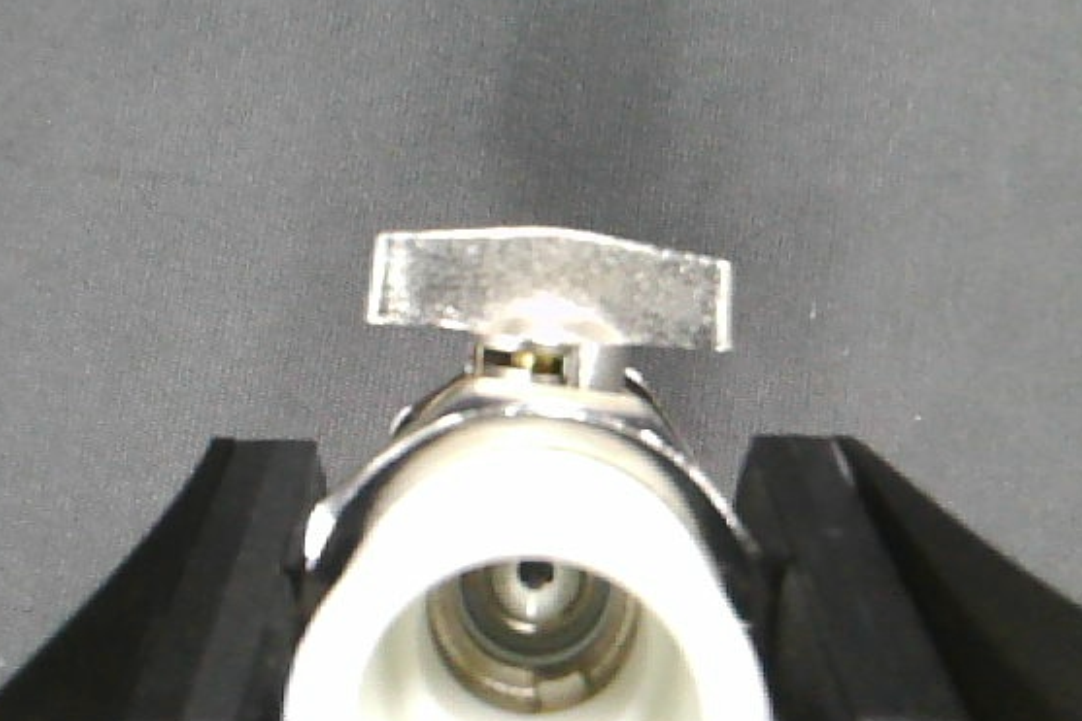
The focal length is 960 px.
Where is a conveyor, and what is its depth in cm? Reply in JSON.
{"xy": [533, 8], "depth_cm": 34.0}
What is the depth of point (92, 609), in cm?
8.4
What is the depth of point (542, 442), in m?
0.100
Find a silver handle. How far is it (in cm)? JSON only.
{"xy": [550, 290], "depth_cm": 11.6}
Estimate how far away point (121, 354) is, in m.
0.321
